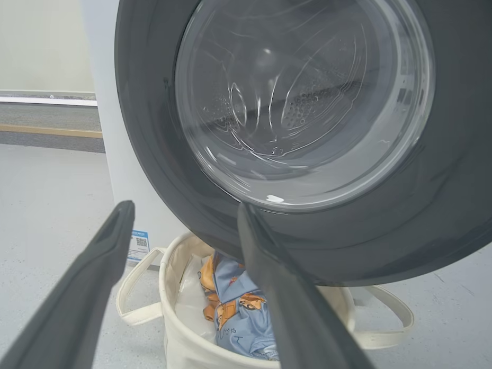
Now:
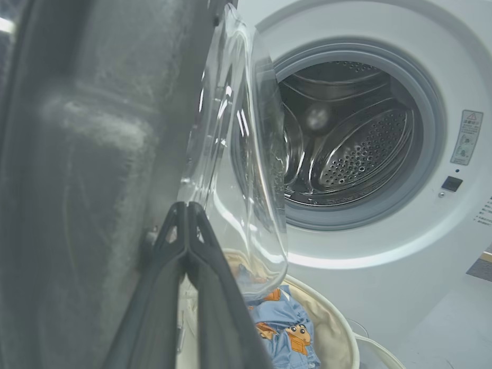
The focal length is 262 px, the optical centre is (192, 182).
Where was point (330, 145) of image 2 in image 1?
[285, 86]
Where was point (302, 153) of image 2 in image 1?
[258, 102]
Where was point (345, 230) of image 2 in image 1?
[315, 175]
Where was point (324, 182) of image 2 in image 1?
[286, 126]
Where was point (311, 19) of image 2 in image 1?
out of view
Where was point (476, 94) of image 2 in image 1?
out of view
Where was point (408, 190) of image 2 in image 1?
[373, 117]
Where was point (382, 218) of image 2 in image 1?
[351, 154]
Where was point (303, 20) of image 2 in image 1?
out of view
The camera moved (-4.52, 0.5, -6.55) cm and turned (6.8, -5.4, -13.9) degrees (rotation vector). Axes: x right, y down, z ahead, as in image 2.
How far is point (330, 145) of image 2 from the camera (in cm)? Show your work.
In image 1: (285, 86)
Lens distortion: small
Corrected for the turn = (285, 86) rotated by (-6.8, 5.4, 13.9) degrees = (327, 144)
Shift in x = 327 − 330 = -3 px, too small to triangulate
Depth by eye ≈ 75.5 cm
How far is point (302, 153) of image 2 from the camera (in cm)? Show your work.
In image 1: (258, 102)
Lens distortion: small
Corrected for the turn = (258, 102) rotated by (-6.8, 5.4, 13.9) degrees = (297, 154)
Shift in x = 297 − 302 = -5 px, too small to triangulate
Depth by eye ≈ 79.4 cm
